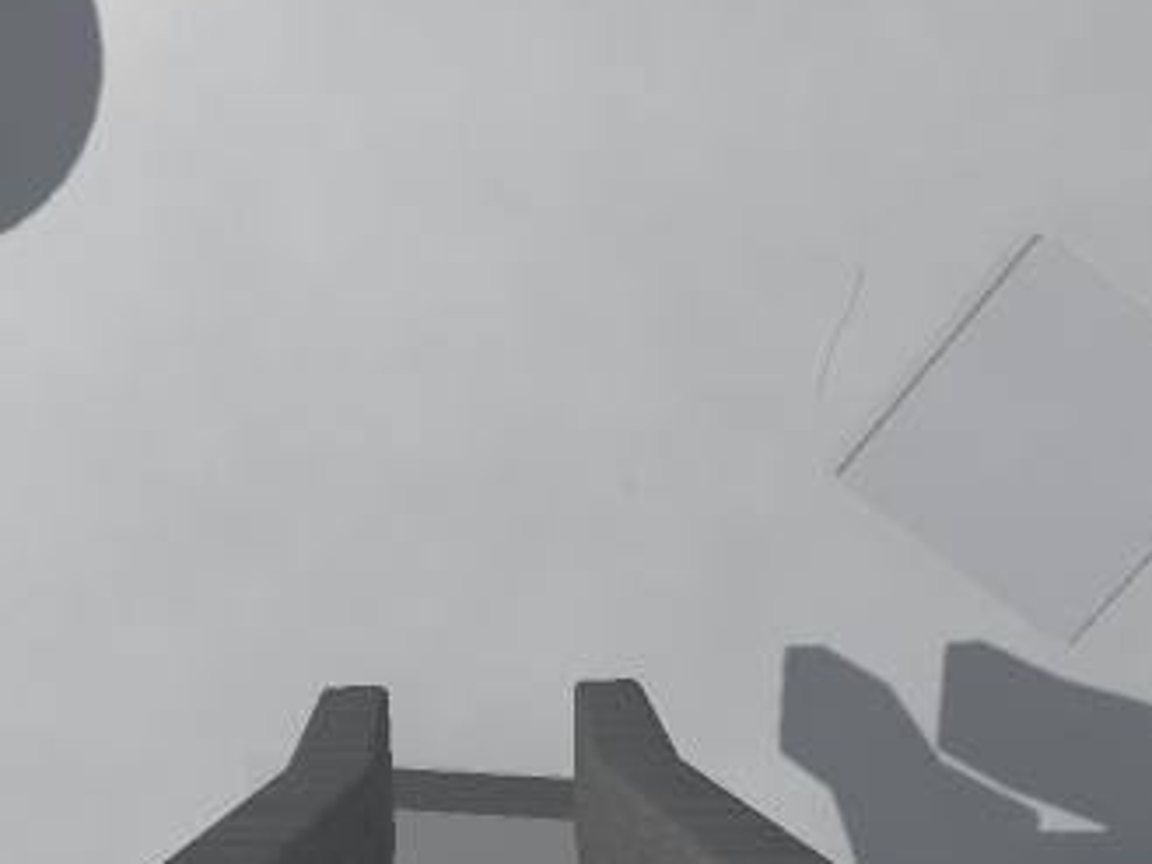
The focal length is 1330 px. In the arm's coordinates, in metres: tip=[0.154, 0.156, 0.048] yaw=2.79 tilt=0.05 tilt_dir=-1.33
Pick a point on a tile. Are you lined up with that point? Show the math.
Tile: at (1055, 438)
Going straight down, the gripper lands at: (491, 483)
Offset right in the picture ≈ 0.104 m
Offset up in the picture ≈ 0.007 m
Picture right, in the arm's axes = (cos(yaw), sin(yaw)) = (cos(2.79), sin(2.79)) = (-0.939, 0.344)
Picture up, in the arm's axes = (-sin(yaw), cos(yaw)) = (-0.344, -0.939)
Move = offset right * picture right + offset up * picture up = 0.104 * (-0.939, 0.344) + 0.007 * (-0.344, -0.939) = (-0.100, 0.029) m
Goal = tip + move = (0.154, 0.156) + (-0.100, 0.029) = (0.054, 0.185) m
Length of the move = sqrt((-0.100)^2 + 0.029^2) = 0.104 m
Lined up (within 0.02 m)? 0.104 >= 0.02, so no
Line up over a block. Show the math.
Block: at (484, 844)
Going straight down, the gripper lands at: (491, 483)
Offset right in the picture ≈ -0.003 m
Offset up in the picture ≈ -0.066 m
Picture right, in the arm's axes = (cos(yaw), sin(yaw)) = (cos(2.79), sin(2.79)) = (-0.939, 0.344)
Picture up, in the arm's axes = (-sin(yaw), cos(yaw)) = (-0.344, -0.939)
Move = offset right * picture right + offset up * picture up = -0.003 * (-0.939, 0.344) + (-0.066) * (-0.344, -0.939) = (0.026, 0.061) m
Goal = tip + move = (0.154, 0.156) + (0.026, 0.061) = (0.180, 0.217) m
Length of the move = sqrt(0.026^2 + 0.061^2) = 0.066 m
Lined up to begin with (within 0.02 m)? 0.066 >= 0.02, so no
